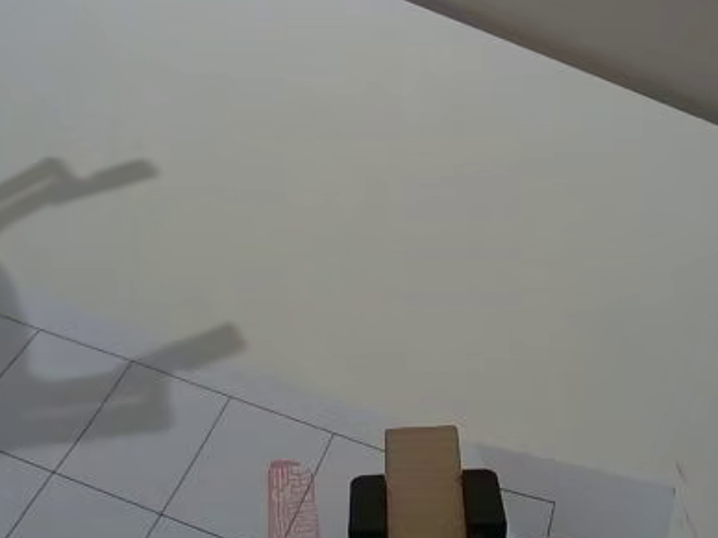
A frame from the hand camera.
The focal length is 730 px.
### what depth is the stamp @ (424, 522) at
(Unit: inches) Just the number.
6.0

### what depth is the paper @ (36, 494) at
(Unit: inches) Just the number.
7.8

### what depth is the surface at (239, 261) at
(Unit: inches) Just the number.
9.4

